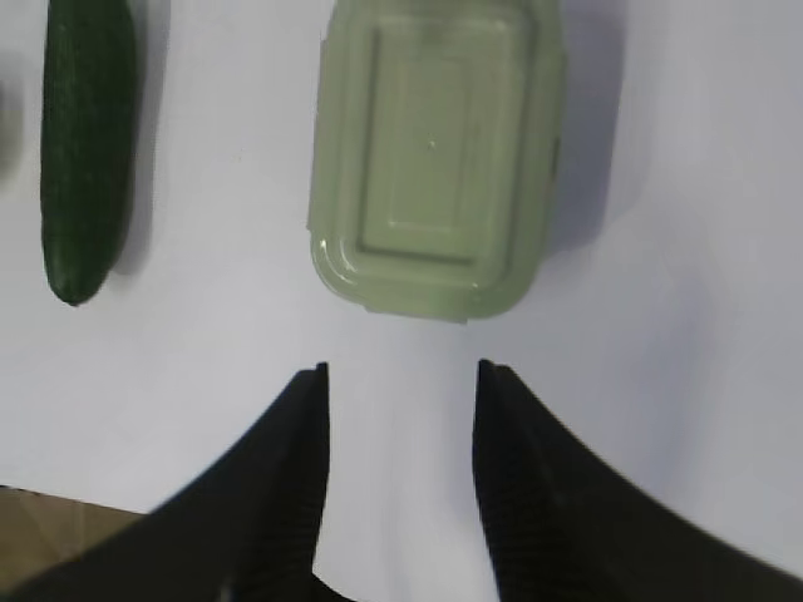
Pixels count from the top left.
After rotating the picture a whole turn, is the lid on the right or left of the dark green cucumber?
Answer: Right.
With zero at the image's left edge, would a horizontal ruler reading at the dark green cucumber exceed one at the lid?
Answer: No.
